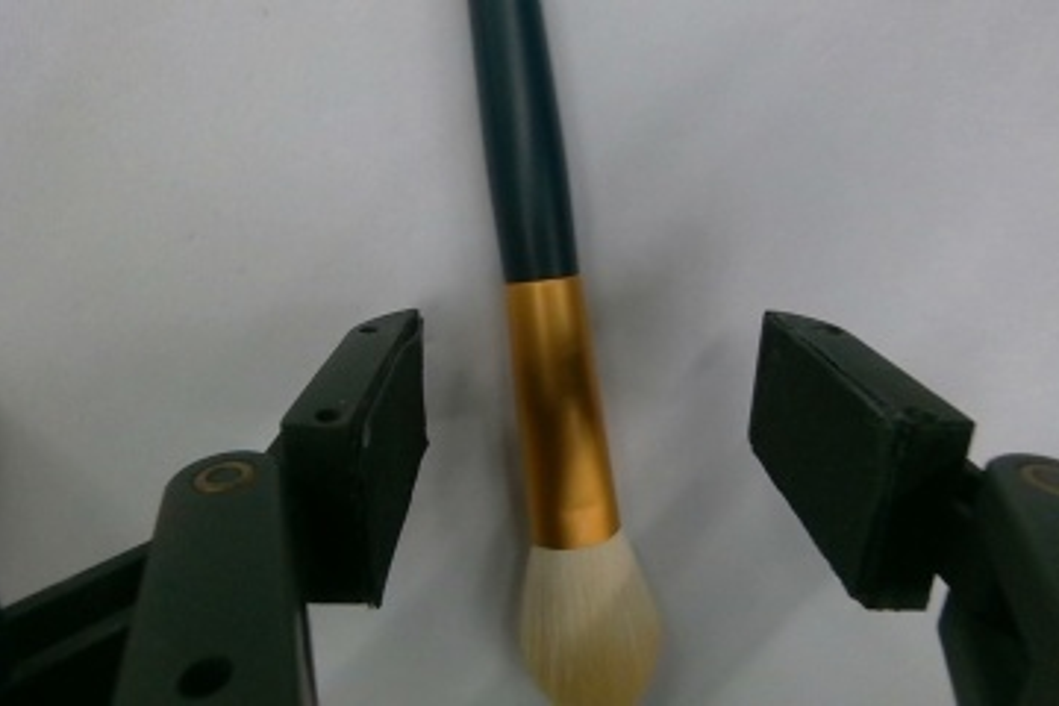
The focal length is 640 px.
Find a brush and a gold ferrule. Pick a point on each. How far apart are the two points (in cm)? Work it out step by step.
Brush: pixel (589, 610), depth ≈ 10.6 cm
Gold ferrule: pixel (572, 501), depth ≈ 10.8 cm
Offset in the image plane ≈ 1.8 cm
Depth offset = 10.8 − 10.6 = 0.2 cm
Straight-line distance = √(offset in the image plane² + depth offset²) = √(1.8² + 0.2²) = 1.8 cm
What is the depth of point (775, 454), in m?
0.09
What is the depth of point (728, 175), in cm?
11.2
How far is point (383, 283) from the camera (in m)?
0.11
